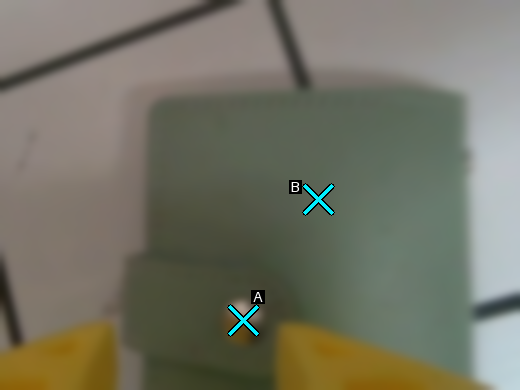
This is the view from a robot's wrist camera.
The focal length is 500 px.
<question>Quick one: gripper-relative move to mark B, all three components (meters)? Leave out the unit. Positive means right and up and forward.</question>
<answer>[0.029, 0.013, 0.032]</answer>
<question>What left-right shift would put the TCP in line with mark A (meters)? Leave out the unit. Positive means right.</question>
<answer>0.010</answer>
